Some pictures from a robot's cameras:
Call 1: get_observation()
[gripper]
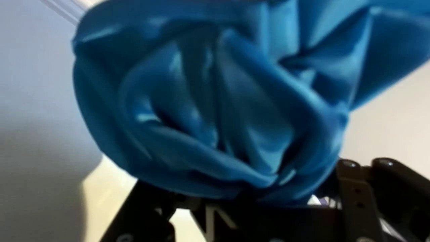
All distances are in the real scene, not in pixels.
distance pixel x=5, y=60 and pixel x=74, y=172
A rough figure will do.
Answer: Approximately 8 centimeters.
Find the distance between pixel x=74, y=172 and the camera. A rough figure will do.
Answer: Approximately 15 centimeters.
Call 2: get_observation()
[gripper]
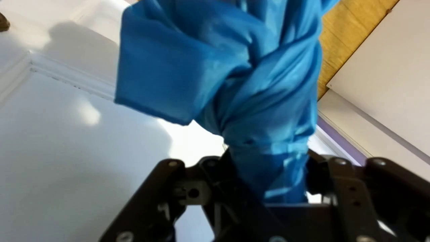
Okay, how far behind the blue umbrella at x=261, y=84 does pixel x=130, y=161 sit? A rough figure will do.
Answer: Approximately 14 centimeters.
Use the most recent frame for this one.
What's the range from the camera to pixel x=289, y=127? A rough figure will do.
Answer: Approximately 11 centimeters.
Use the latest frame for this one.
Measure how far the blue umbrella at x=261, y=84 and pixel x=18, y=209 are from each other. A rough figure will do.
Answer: Approximately 16 centimeters.
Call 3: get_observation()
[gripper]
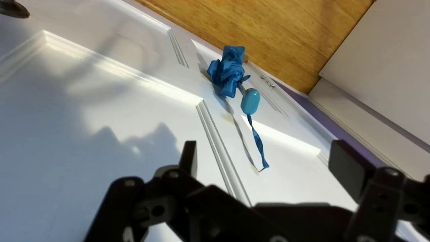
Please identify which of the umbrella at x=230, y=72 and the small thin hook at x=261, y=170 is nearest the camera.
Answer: The small thin hook.
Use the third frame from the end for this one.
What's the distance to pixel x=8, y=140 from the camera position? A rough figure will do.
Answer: Approximately 13 centimeters.
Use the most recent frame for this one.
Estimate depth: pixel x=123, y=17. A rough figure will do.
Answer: Approximately 81 centimeters.
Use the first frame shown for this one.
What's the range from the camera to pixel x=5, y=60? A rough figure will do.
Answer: Approximately 15 centimeters.
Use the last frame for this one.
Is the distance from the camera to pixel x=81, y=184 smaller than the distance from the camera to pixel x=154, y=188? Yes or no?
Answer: No.
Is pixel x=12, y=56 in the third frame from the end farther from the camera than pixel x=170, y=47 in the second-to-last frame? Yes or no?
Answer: Yes.
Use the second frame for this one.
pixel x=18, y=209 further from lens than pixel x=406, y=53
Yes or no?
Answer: No.
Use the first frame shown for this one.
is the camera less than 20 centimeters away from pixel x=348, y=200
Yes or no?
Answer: Yes.
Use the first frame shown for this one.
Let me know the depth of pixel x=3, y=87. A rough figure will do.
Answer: Approximately 14 centimeters.
